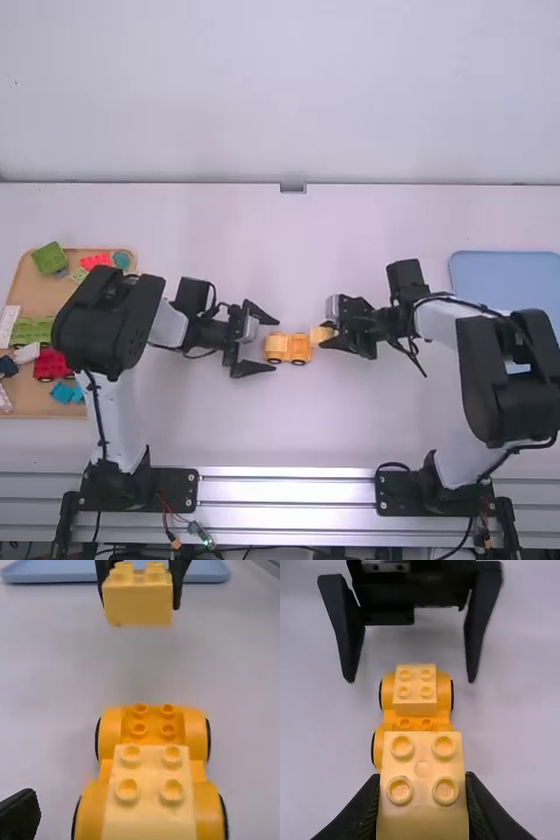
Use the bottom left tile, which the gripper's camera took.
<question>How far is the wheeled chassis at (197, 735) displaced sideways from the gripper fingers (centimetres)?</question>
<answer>Right 1.9 centimetres</answer>
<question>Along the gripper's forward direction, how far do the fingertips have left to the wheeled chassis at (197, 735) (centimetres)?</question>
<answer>3.9 centimetres</answer>
